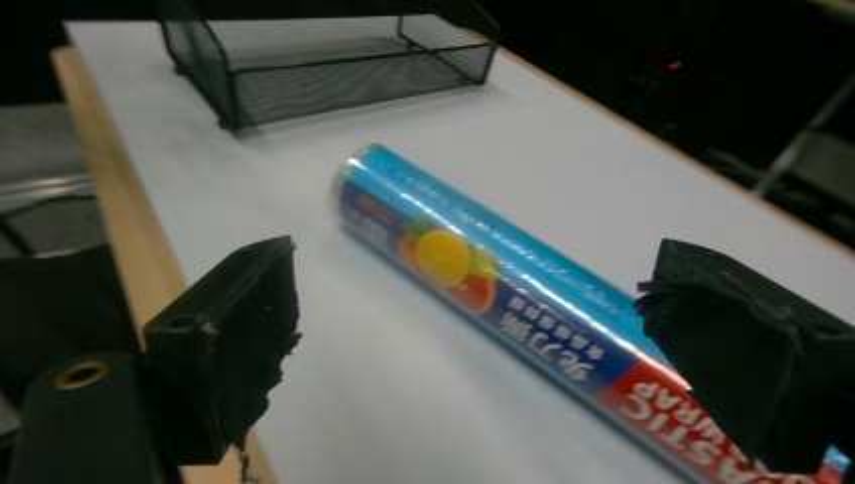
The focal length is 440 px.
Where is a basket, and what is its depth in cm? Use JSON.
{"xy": [238, 45], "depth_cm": 50.4}
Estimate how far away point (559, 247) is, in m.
0.343
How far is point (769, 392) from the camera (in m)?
0.063
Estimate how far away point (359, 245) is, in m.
0.305
